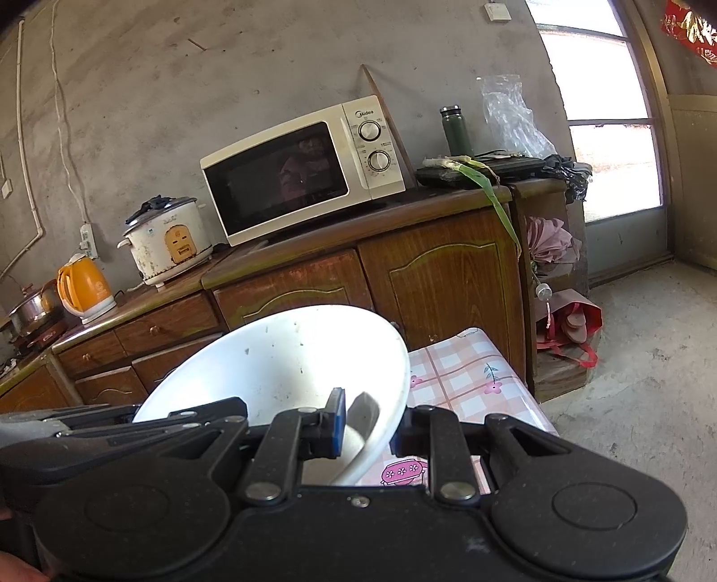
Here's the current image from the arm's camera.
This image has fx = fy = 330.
Find which of the spot at pixel (335, 338) and the spot at pixel (385, 481) lies farther from the camera. Format: JSON -> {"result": "spot at pixel (385, 481)"}
Find which of the spot at pixel (487, 402) and the spot at pixel (141, 160) lies farther from the camera. Format: JSON -> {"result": "spot at pixel (141, 160)"}
Find which of the spot at pixel (291, 194) and the spot at pixel (130, 131) lies farther from the camera. Format: JSON -> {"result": "spot at pixel (130, 131)"}
I want to know how far the spot at pixel (141, 160) is from the spot at pixel (385, 481). Use mm. No need to be exact. Format: JSON -> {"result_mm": 1408}
Tell me if the spot at pixel (414, 113) is nearer to the camera than 470mm. Format: JSON -> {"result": false}
How far from the spot at pixel (130, 131) is the spot at pixel (414, 113)? Use mm. No need to be exact. Format: JSON -> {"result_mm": 1148}
So how far is the spot at pixel (335, 338) from the spot at pixel (291, 194)? Use mm. No need to be exact. Format: JSON -> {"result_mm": 672}
